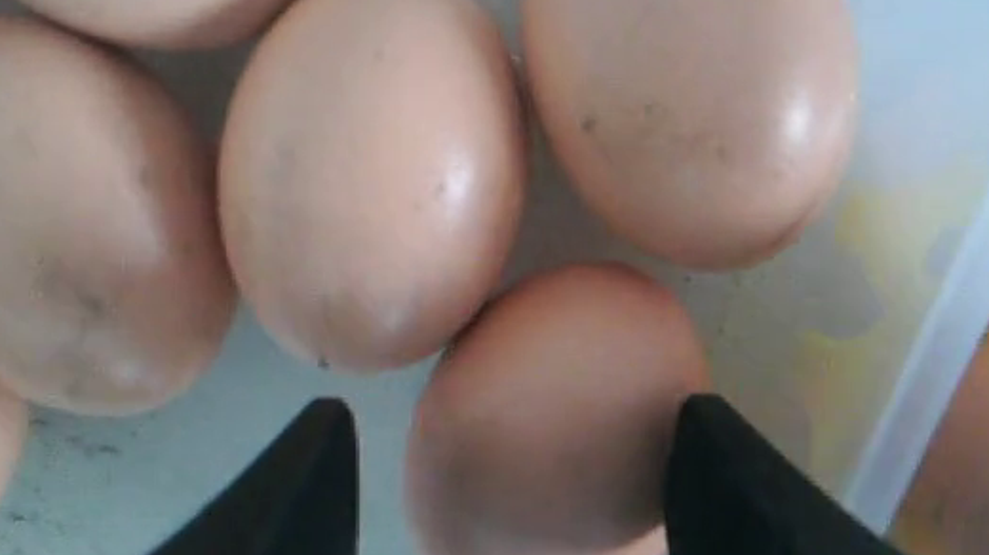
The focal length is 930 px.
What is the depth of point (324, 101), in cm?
10.7
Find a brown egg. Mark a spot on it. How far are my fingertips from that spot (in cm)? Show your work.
Where the fingertips would meet: pixel (523, 465), depth ≈ 12.0 cm
Brown egg: pixel (689, 38), depth ≈ 10.3 cm
Forward = object depth - fingertip depth = 10.3 - 12.0 = -1.7 cm
Right of the fingertips ≈ 1.8 cm
Down from the fingertips ≈ -5.1 cm
Total distance = sqrt(forward^2 + right^2 + down^2) = sqrt((-1.7)^2 + 1.8^2 + (-5.1)^2) = 5.7 cm
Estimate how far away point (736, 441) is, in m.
0.103
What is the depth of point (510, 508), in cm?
11.2
